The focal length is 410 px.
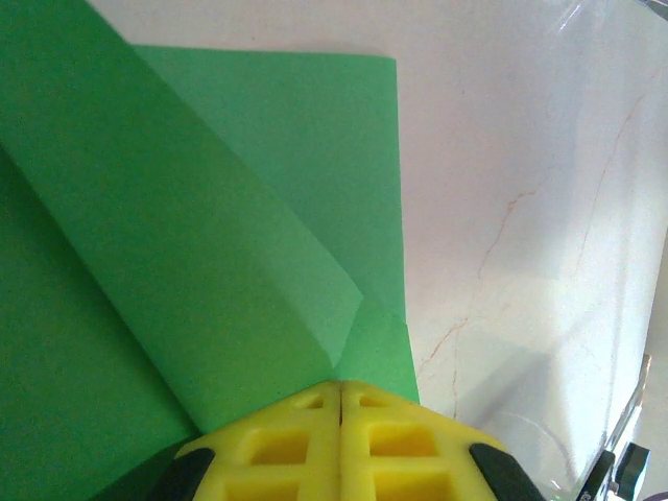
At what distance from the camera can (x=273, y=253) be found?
74mm

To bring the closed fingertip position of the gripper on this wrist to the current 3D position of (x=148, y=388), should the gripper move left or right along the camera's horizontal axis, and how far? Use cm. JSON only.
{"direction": "left", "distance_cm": 3.0}

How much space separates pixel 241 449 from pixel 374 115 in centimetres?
6.9

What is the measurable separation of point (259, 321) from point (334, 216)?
0.03 m

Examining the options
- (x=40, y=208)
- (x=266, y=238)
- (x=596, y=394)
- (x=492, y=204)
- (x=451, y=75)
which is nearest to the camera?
(x=40, y=208)

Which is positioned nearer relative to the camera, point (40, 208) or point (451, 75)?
point (40, 208)

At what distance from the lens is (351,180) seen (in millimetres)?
87

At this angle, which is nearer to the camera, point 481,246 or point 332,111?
point 332,111

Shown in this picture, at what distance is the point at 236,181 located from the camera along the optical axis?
66 millimetres

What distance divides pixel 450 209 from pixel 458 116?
0.03 metres

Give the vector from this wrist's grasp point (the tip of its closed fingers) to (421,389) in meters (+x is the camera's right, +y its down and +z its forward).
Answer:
(0.025, 0.007, 0.030)

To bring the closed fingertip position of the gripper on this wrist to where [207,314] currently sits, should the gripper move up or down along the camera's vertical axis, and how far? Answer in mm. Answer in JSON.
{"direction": "up", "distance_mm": 24}

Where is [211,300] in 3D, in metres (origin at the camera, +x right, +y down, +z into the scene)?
(-0.020, 0.008, 0.067)

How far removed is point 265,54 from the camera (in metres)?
0.07

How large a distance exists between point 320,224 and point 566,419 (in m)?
0.27

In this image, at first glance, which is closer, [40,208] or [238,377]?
[40,208]

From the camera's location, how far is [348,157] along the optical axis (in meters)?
0.09

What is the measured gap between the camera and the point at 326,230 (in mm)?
84

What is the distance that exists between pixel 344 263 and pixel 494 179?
7.1 centimetres

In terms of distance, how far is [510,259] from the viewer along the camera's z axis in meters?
0.15

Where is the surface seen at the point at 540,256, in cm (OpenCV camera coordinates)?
(8.9, 0.3, 17.6)

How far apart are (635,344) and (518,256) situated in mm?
370

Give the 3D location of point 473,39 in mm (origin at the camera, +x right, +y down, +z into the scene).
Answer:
(38, -57, 111)

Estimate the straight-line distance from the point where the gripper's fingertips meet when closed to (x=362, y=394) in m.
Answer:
0.01

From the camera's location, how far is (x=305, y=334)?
83 millimetres

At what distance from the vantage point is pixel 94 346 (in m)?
0.06

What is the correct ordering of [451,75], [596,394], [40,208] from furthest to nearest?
1. [596,394]
2. [451,75]
3. [40,208]
